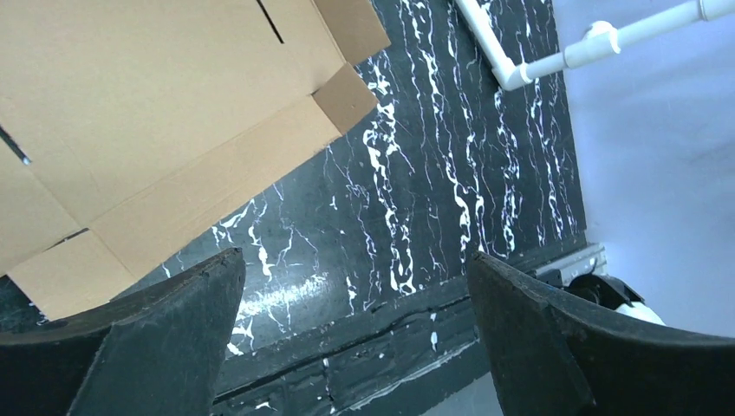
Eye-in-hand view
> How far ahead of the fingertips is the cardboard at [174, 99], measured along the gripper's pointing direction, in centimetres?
about 21.6 centimetres
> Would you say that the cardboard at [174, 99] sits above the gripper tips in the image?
yes
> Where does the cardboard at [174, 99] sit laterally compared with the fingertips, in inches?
left 6.7 inches
